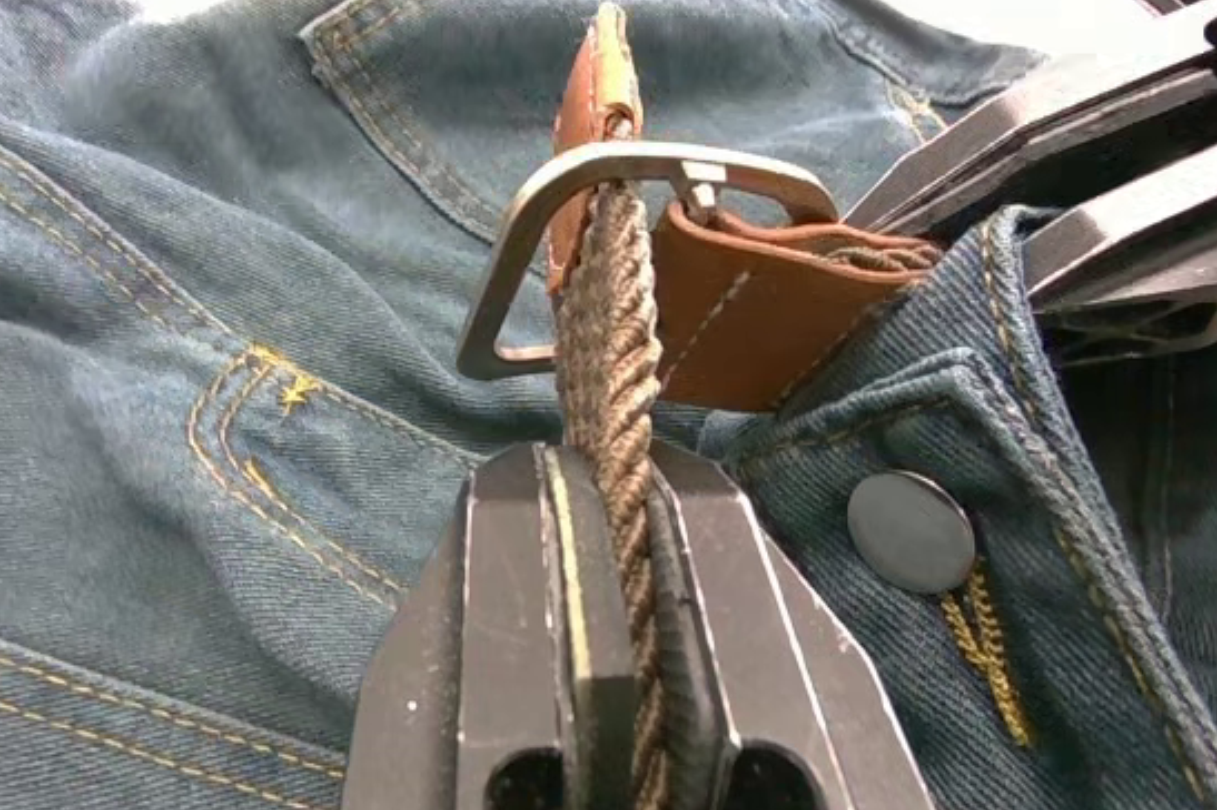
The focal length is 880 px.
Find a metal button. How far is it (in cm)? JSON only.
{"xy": [911, 532], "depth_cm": 10.3}
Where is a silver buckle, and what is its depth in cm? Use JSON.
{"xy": [699, 170], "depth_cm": 9.8}
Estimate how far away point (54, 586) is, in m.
0.136
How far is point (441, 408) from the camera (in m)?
0.168
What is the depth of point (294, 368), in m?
0.166
